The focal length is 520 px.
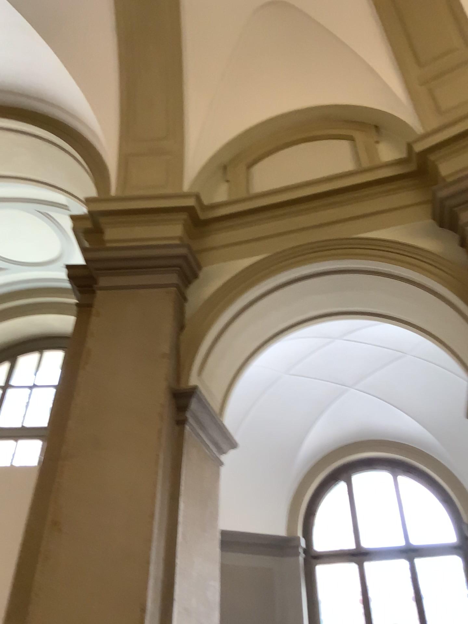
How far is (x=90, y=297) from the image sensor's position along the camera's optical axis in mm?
3537

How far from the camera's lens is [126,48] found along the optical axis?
4.34 m

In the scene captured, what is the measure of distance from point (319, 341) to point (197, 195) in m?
1.70

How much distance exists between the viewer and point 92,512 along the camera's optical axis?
8.52 feet

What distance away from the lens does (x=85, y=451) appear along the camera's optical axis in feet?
9.20

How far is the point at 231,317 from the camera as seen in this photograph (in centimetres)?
360

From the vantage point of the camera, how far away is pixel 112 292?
11.5 feet

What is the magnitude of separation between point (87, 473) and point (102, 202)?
2063 mm

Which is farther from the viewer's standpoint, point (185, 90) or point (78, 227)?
point (185, 90)

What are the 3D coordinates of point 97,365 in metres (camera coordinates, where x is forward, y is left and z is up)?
(3.13, 0.83, -0.33)

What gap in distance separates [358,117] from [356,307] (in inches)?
61.0

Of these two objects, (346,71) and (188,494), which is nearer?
(188,494)

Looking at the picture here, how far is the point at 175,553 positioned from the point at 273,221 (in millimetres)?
2273

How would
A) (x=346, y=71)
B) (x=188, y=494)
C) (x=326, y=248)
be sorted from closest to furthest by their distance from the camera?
(x=188, y=494), (x=326, y=248), (x=346, y=71)

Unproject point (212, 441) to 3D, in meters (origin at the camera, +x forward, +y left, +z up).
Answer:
(3.39, 0.15, -0.85)

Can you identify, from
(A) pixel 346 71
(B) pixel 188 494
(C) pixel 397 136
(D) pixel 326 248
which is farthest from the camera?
(A) pixel 346 71

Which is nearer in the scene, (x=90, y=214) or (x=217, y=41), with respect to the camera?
(x=90, y=214)

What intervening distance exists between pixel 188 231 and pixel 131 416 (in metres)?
1.58

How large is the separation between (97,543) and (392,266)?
233 centimetres

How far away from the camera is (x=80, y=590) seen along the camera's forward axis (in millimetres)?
2389

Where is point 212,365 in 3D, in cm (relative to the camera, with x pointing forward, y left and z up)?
(362, 16, -38)

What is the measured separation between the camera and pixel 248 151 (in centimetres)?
441

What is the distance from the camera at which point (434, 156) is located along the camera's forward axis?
3506mm
